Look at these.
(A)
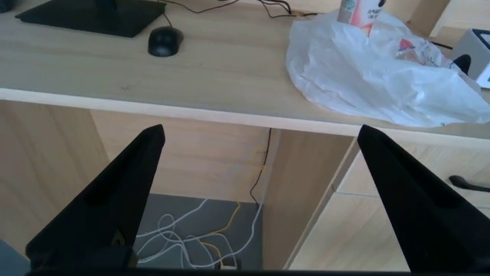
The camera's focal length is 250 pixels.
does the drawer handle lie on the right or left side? Right
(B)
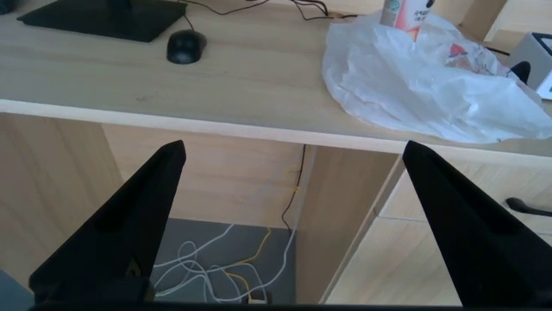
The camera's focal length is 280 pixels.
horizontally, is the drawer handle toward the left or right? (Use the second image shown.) Right
